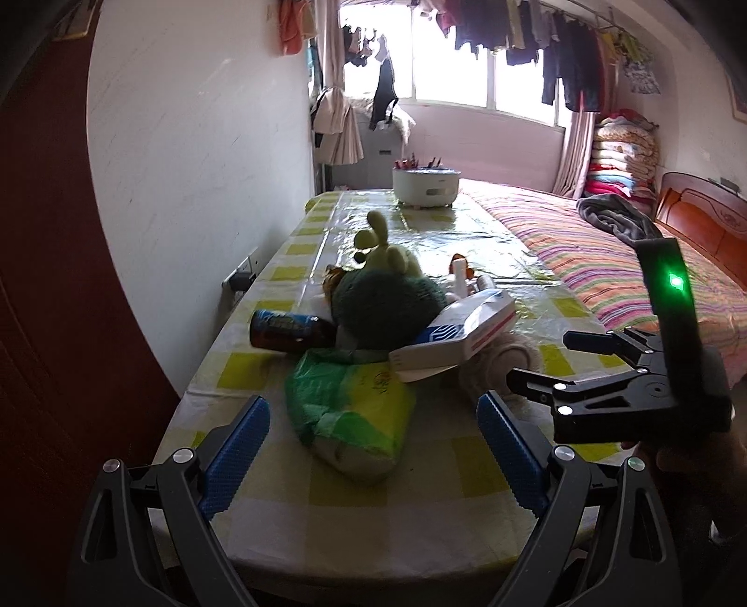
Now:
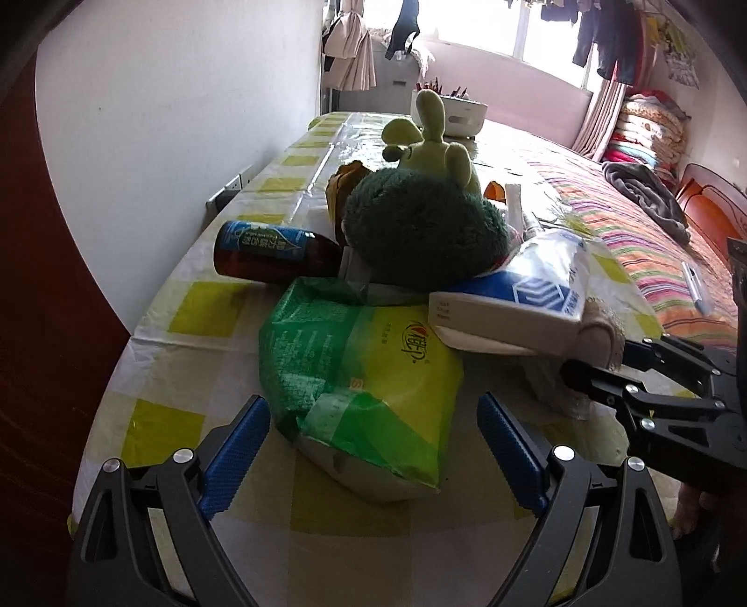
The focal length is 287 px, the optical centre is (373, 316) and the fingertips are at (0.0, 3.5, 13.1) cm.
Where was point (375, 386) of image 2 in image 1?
[356, 407]
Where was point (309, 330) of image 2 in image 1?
[317, 380]
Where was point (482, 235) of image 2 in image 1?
[417, 302]
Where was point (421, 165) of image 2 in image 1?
[376, 263]
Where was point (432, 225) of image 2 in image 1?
[383, 303]
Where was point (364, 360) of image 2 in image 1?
[350, 394]
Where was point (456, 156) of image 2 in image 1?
[393, 255]
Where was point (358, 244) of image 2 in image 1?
[345, 323]
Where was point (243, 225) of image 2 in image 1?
[268, 313]
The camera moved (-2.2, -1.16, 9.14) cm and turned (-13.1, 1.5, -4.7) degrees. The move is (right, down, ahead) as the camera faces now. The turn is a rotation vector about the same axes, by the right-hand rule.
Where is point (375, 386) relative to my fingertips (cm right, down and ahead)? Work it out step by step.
Match in image 1: (356, 407)
Lens distortion: too large to triangulate
Depth ≈ 11.8 cm
Right of the camera = (x − centre x) × depth ÷ focal length = (375 − 373) × 11.8 ÷ 287 = 0.1 cm
Down from the camera = (y − centre y) × depth ÷ focal length = (386 − 316) × 11.8 ÷ 287 = 2.9 cm
Offset = (right, down, depth) − fingertips = (0.1, 2.9, 11.8) − (0.0, 3.5, 13.1) = (0.1, -0.6, -1.3) cm
Would the fingertips close on that exact spot? yes
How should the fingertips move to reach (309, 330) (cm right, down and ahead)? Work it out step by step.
Match in image 1: (317, 380)
Lens distortion: too large to triangulate
Depth ≈ 14.1 cm
Right of the camera = (x − centre x) × depth ÷ focal length = (309 − 373) × 14.1 ÷ 287 = -3.1 cm
Down from the camera = (y − centre y) × depth ÷ focal length = (330 − 316) × 14.1 ÷ 287 = 0.7 cm
Offset = (right, down, depth) − fingertips = (-3.1, 0.7, 14.1) − (0.0, 3.5, 13.1) = (-3.1, -2.8, 1.0) cm
Would the fingertips close on that exact spot? no
